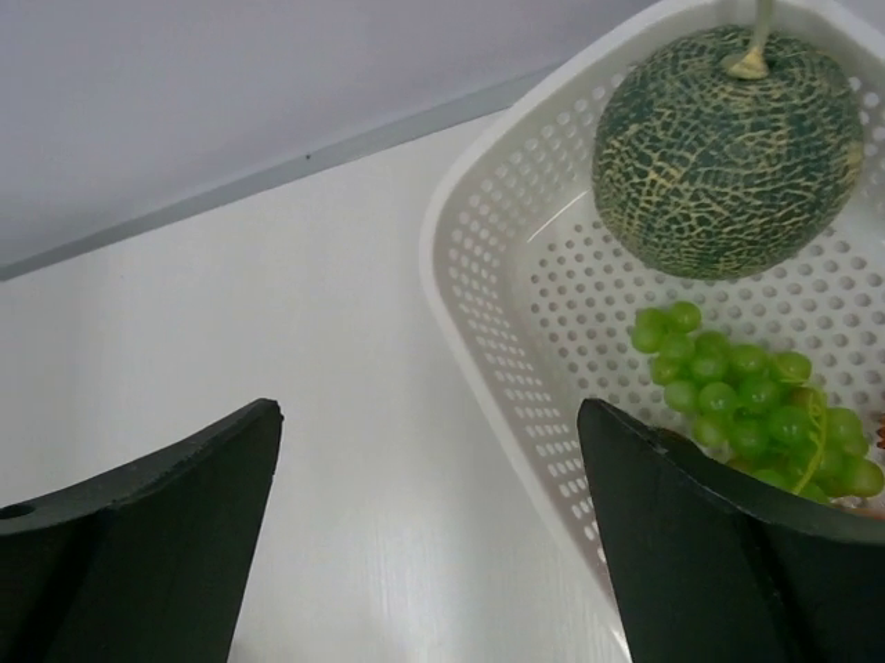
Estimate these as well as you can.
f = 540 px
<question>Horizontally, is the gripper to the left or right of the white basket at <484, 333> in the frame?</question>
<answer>Left</answer>
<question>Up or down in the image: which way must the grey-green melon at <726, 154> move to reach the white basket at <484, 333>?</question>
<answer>Down</answer>
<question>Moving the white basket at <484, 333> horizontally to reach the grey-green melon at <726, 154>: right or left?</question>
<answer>Right</answer>
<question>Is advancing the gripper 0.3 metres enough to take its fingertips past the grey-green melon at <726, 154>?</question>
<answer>Yes</answer>
